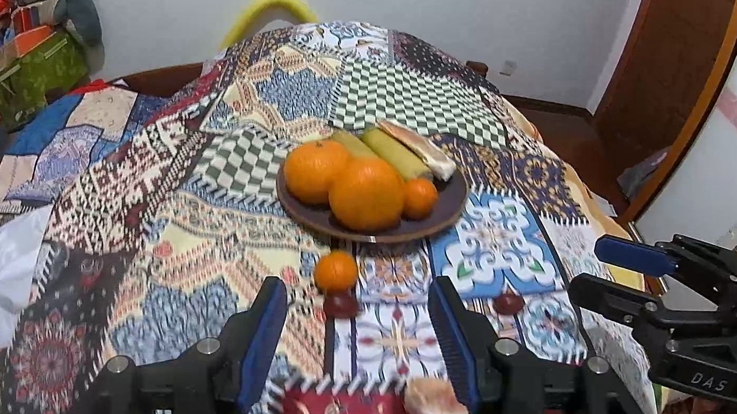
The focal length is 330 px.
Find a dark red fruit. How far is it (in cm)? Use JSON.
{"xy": [341, 304], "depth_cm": 22.3}
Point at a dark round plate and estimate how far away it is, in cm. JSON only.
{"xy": [442, 215], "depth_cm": 29.0}
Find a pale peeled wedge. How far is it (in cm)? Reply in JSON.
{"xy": [419, 148], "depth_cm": 33.2}
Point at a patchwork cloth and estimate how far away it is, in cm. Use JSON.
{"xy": [147, 179], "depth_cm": 28.7}
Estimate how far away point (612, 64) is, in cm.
155.2
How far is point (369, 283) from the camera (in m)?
0.252
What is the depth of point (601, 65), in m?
1.621
